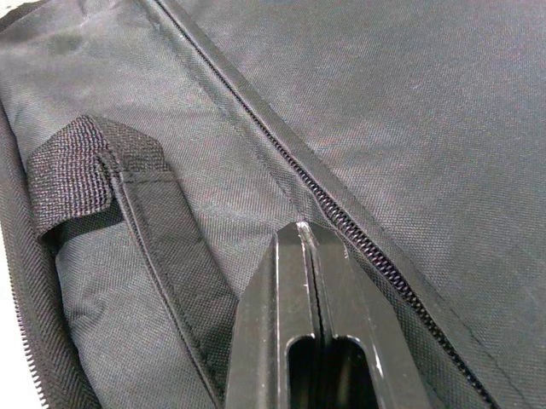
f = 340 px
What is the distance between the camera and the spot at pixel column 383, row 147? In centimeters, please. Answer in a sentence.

The estimated depth of the spot at pixel column 383, row 147 from the camera is 10.8 centimetres.

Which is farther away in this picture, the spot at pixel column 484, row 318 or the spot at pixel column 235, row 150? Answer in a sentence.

Of the pair the spot at pixel column 484, row 318 and the spot at pixel column 235, row 150, the one farther out is the spot at pixel column 235, row 150.

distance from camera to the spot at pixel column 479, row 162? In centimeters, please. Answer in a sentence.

The estimated depth of the spot at pixel column 479, row 162 from the camera is 10.2 centimetres.

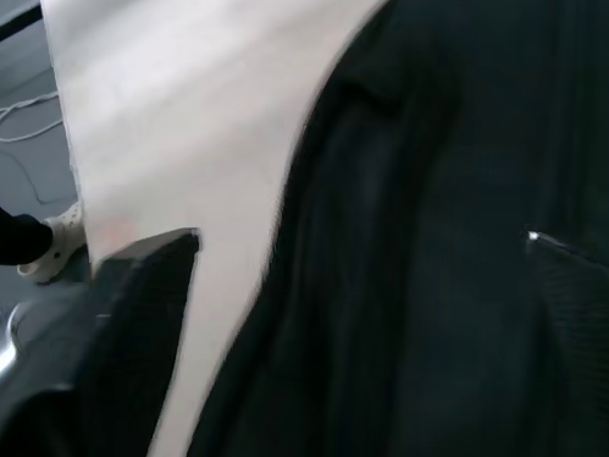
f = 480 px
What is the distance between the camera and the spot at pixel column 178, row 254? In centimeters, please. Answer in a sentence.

The estimated depth of the spot at pixel column 178, row 254 from the camera is 9.4 centimetres.

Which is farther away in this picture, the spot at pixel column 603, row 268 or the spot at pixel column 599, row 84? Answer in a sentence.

Of the pair the spot at pixel column 603, row 268 and the spot at pixel column 599, row 84, the one farther out is the spot at pixel column 599, row 84.

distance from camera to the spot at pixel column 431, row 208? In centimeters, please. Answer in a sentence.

The estimated depth of the spot at pixel column 431, row 208 from the camera is 17.5 centimetres.

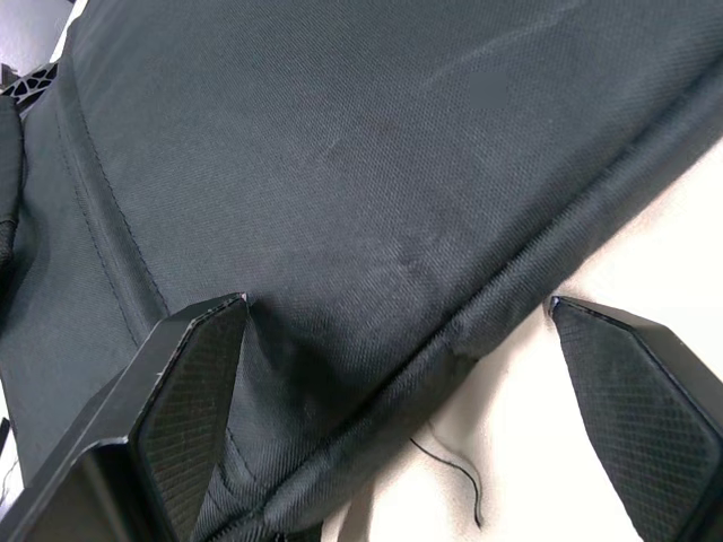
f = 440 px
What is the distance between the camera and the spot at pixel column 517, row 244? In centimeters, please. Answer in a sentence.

The estimated depth of the spot at pixel column 517, row 244 from the camera is 8.6 centimetres.

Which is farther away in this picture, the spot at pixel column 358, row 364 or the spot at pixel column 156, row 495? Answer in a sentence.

Of the pair the spot at pixel column 358, row 364 and the spot at pixel column 156, row 495, the one farther out is the spot at pixel column 358, row 364.

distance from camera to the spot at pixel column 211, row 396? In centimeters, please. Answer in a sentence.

The estimated depth of the spot at pixel column 211, row 396 from the camera is 7.9 centimetres.

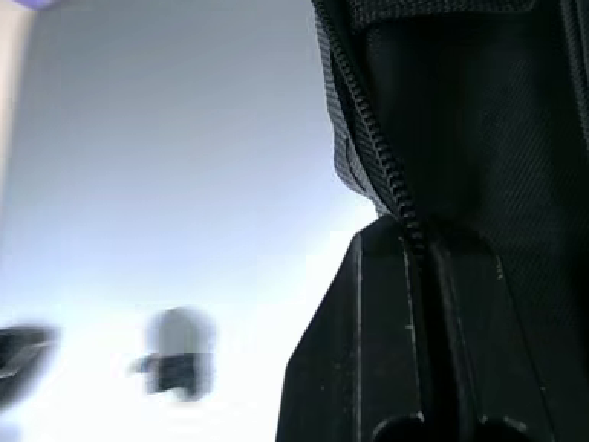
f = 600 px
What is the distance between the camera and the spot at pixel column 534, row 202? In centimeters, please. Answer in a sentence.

The estimated depth of the spot at pixel column 534, row 202 from the camera is 10.1 centimetres.

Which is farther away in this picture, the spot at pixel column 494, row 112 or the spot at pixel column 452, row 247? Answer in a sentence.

Of the pair the spot at pixel column 494, row 112 and the spot at pixel column 452, row 247, the one farther out is the spot at pixel column 494, row 112.

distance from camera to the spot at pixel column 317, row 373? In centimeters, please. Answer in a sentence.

The estimated depth of the spot at pixel column 317, row 373 from the camera is 6.4 centimetres.

